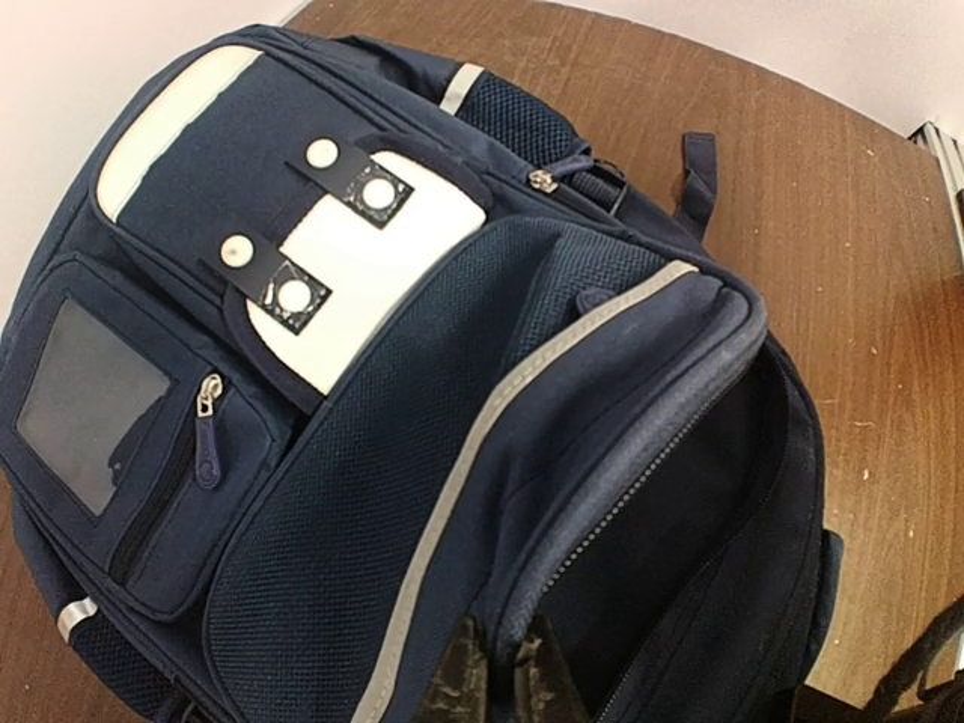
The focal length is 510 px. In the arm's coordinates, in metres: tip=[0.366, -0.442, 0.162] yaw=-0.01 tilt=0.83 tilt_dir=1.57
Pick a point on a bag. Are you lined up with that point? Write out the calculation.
Bag: pixel (369, 377)
Where the gripper would land, going straight down: (502, 607)
Offset right in the image ~ -0.049 m
Offset up in the image ~ 0.085 m
Image right, in the arm's axes = (cos(yaw), sin(yaw)) = (cos(-0.01), sin(-0.01)) = (1.000, -0.010)
Image up, in the arm's axes = (-sin(yaw), cos(yaw)) = (0.010, 1.000)
Move = offset right * image right + offset up * image up = -0.049 * (1.000, -0.010) + 0.085 * (0.010, 1.000) = (-0.048, 0.085) m
New position = tip + move = (0.366, -0.442) + (-0.048, 0.085) = (0.318, -0.357) m
Length of the move = sqrt((-0.048)**2 + 0.085**2) = 0.098 m
Lined up (within 0.02 m)? 0.098 >= 0.02, so no
